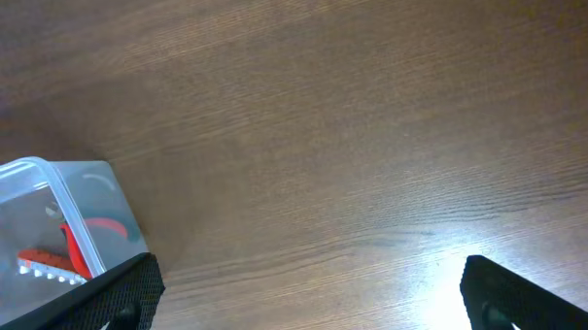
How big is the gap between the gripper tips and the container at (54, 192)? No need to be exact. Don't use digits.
twenty-eight centimetres

